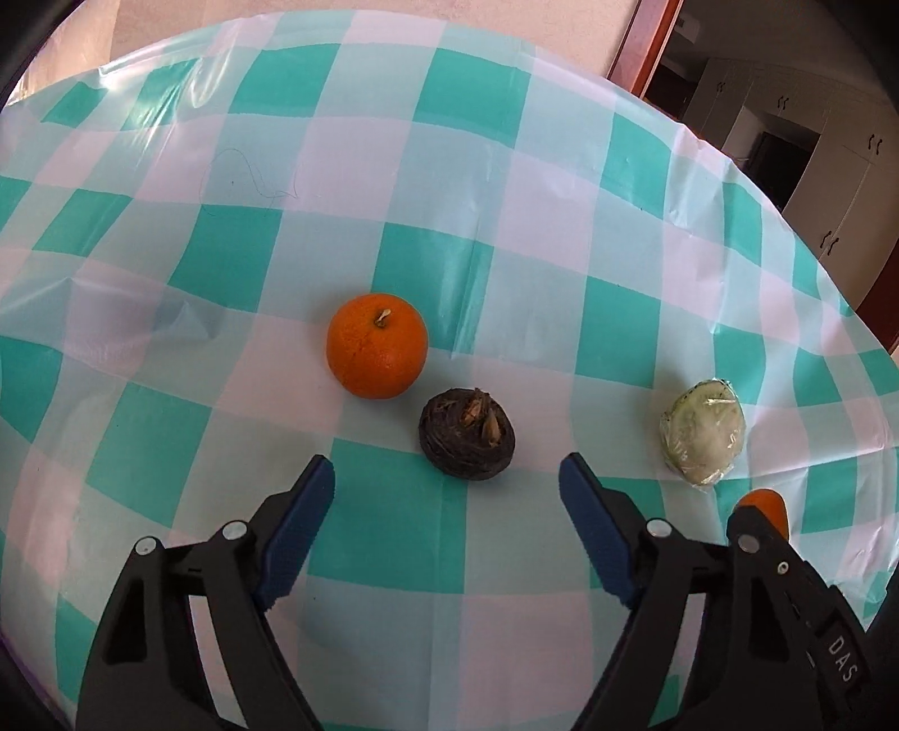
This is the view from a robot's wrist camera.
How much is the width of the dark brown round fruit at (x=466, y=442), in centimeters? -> 3.8
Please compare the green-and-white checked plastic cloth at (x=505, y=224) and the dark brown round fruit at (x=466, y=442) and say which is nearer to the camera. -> dark brown round fruit
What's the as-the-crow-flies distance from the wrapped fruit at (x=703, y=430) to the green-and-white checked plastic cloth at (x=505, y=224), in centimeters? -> 15.2
